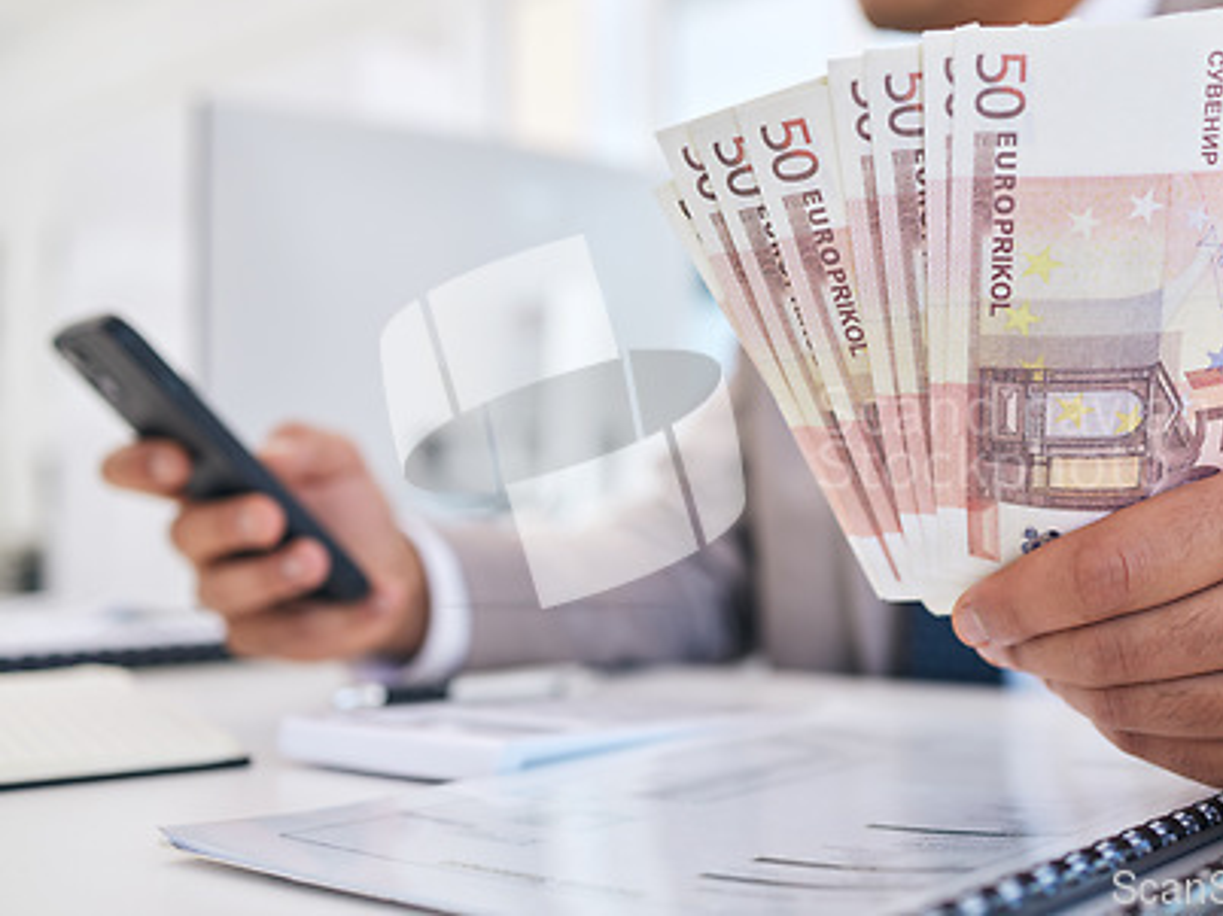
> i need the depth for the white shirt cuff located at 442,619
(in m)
0.855 m.
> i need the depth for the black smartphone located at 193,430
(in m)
0.721 m.
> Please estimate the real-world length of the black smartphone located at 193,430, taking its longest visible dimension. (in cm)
Best guess, 13.7 cm.
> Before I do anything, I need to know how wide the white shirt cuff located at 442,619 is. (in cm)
Close to 6.3 cm.
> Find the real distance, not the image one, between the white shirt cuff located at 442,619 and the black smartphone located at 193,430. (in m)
Straight line: 0.170 m.
